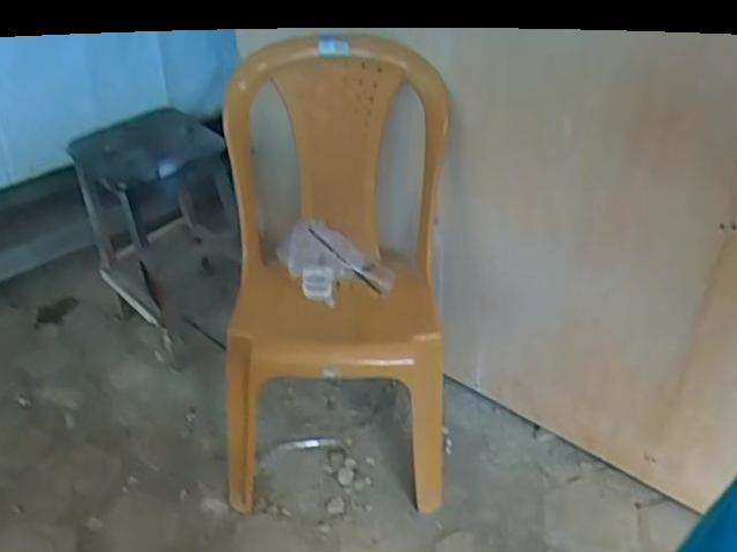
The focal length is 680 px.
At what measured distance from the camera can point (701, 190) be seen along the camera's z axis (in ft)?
3.895

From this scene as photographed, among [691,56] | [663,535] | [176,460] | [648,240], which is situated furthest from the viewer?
[176,460]

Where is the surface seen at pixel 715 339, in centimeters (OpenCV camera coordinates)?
(60.2, 11.0, 117.3)

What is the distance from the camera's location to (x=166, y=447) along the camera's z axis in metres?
1.527

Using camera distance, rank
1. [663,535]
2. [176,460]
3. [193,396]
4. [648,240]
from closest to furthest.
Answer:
[648,240] < [663,535] < [176,460] < [193,396]

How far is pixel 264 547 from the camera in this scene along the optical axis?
1.335m

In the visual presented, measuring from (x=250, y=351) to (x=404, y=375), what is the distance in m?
0.290

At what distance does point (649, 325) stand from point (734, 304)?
0.287 metres

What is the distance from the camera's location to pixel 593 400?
141.7 centimetres

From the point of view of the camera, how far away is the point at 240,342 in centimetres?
125.2

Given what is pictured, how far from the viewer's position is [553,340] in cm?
143.6

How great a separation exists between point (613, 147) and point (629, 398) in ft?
2.034

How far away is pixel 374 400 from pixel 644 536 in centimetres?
67.1

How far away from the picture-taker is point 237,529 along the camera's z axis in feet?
4.492

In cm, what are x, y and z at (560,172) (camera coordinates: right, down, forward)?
(25.9, -14.0, 91.4)

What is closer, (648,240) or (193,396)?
(648,240)

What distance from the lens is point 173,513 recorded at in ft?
4.671

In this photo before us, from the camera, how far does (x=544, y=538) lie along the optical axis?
139.4 centimetres

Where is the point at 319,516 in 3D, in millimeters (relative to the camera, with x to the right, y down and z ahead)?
(-102, 504, 1416)

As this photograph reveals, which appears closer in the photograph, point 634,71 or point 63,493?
point 634,71

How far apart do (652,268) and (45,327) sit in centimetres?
159.6

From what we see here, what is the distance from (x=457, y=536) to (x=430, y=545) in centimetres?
6.4
